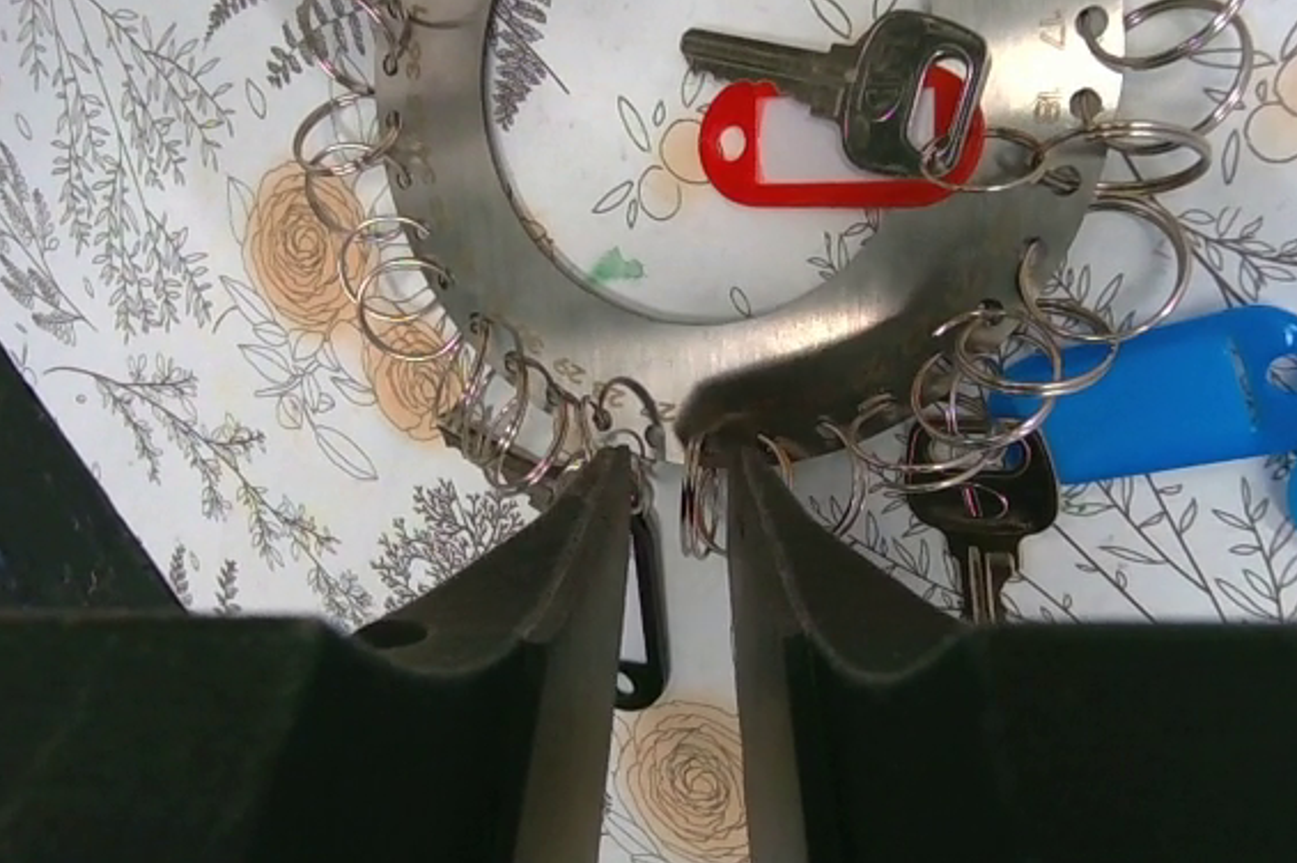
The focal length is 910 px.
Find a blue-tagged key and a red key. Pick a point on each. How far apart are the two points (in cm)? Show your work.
Blue-tagged key: at (1201, 391), depth ≈ 12.9 cm
Red key: at (738, 109), depth ≈ 15.7 cm
Difference across the image ≈ 8.1 cm
Depth difference = 15.7 − 12.9 = 2.8 cm
Total distance = √(difference across the image² + depth difference²) = √(8.1² + 2.8²) = 8.6 cm
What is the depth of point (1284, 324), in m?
0.124
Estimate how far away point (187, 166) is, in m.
0.219
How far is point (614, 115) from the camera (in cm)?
16.8
